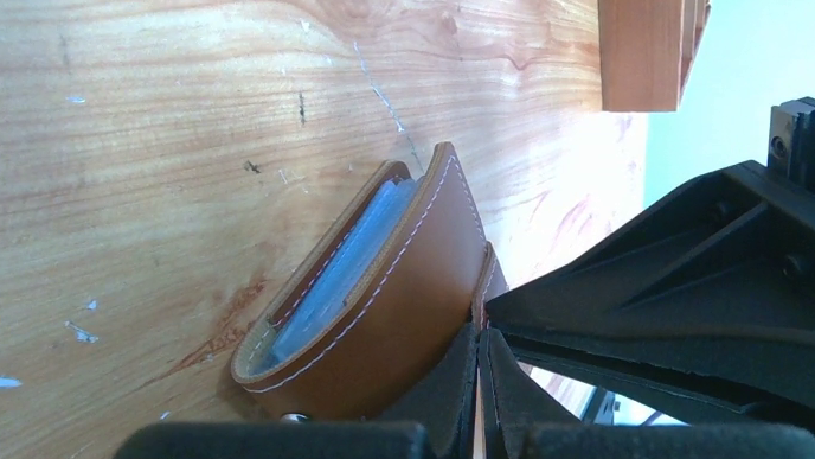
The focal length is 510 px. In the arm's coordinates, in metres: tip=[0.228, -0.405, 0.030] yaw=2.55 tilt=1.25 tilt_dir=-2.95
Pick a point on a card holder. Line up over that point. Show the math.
Card holder: pixel (376, 339)
Where the gripper would land: (481, 336)
Error right in the picture ≈ -0.046 m
Error up in the picture ≈ 0.010 m
Picture right, in the arm's axes = (cos(yaw), sin(yaw)) = (cos(2.55), sin(2.55)) = (-0.830, 0.558)
Picture up, in the arm's axes = (-sin(yaw), cos(yaw)) = (-0.558, -0.830)
Move = error right · picture right + error up · picture up = -0.046 · (-0.830, 0.558) + 0.010 · (-0.558, -0.830) = (0.033, -0.034) m
New position = tip + move = (0.228, -0.405) + (0.033, -0.034) = (0.261, -0.439) m
Length of the move = √(0.033² + (-0.034)²) = 0.047 m
Lined up already (within 0.02 m)? 0.047 ≥ 0.02, so no
